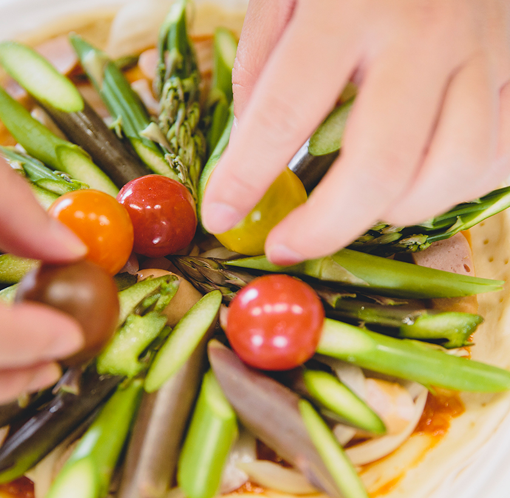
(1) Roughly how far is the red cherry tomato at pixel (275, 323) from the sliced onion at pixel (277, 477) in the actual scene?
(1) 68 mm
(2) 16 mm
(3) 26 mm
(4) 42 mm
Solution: (4) 42 mm
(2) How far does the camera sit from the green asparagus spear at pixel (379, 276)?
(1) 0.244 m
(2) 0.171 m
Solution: (2) 0.171 m
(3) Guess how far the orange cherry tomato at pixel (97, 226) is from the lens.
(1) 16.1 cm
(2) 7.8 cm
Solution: (1) 16.1 cm
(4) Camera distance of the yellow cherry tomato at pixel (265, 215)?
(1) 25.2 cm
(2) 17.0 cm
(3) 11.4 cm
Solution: (2) 17.0 cm
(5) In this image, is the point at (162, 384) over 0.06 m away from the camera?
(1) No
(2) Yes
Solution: (2) Yes
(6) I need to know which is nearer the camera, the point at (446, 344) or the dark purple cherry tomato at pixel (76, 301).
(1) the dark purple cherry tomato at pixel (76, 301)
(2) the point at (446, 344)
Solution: (1) the dark purple cherry tomato at pixel (76, 301)
